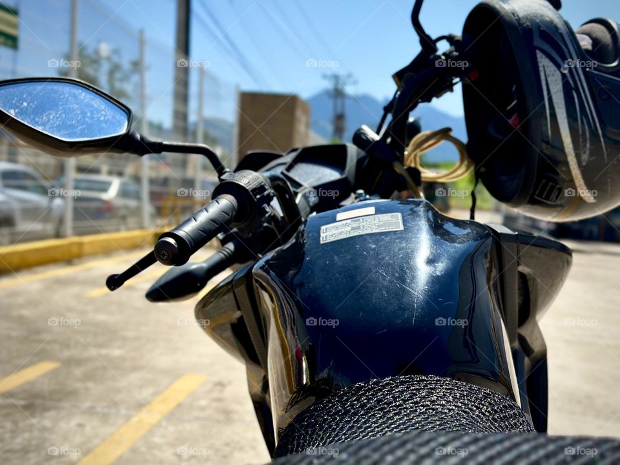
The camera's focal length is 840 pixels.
- the handlebar grip at (196, 231) width (real): 4 cm
- depth of the handlebar grip at (196, 231): 107 cm
- object width the yellow cable: 13 cm
- the motorcycle fairing distance from lens: 102 cm
- depth order the brake lever at (130, 271) vs the yellow cable - farther: the yellow cable
